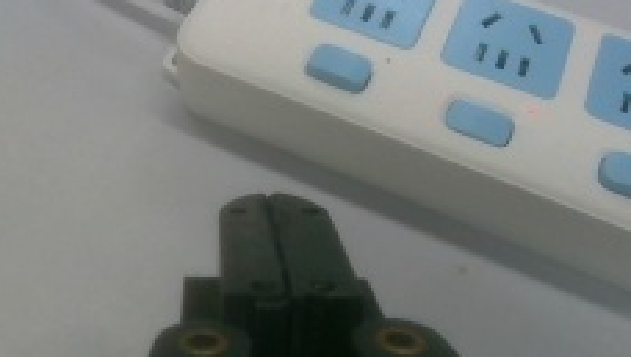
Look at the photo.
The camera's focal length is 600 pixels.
less depth (the point at (624,228) vs the point at (358,192)):
point at (624,228)
the power strip near (485,89) depth estimate (centimetres):
18
distance camera to the point at (502,233) (centimetres):
19
the point at (543,203) camera depth (centimetres):
17
the point at (220,114) distance from lens (centimetres):
19
depth at the point at (159,170) (centimetres):
19
true distance the point at (624,228) to the point at (543,203) (centimetres):
2
